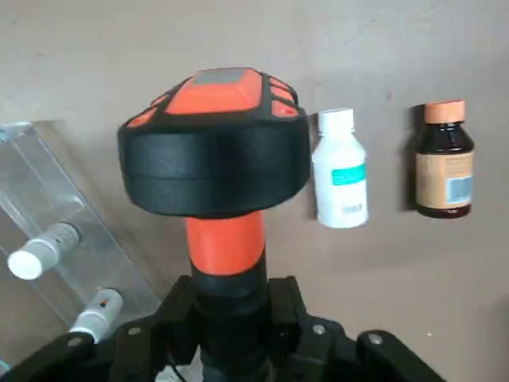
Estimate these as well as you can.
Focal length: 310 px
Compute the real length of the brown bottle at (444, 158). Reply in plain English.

Roughly 99 mm.

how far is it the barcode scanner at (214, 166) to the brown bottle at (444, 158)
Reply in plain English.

Around 246 mm.

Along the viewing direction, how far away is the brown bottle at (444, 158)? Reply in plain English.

Estimated at 255 mm.

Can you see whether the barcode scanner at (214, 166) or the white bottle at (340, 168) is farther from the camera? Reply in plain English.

The white bottle, I'd say.

